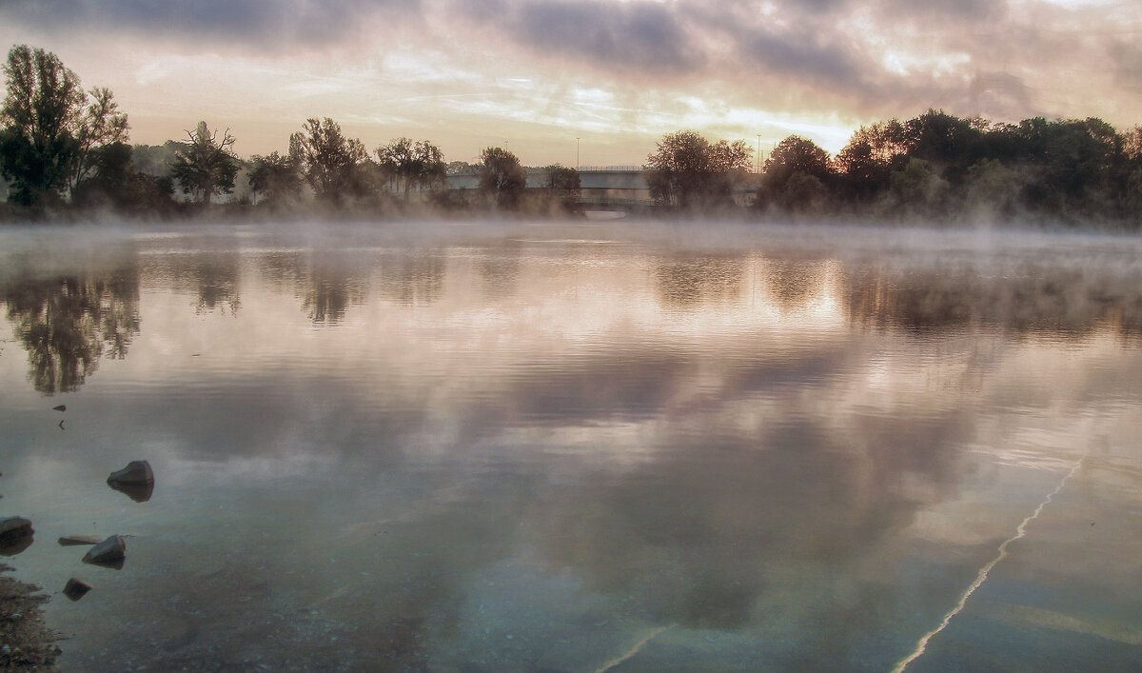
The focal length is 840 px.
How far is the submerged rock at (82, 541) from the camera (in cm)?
751.6
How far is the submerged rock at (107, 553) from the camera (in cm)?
718.4
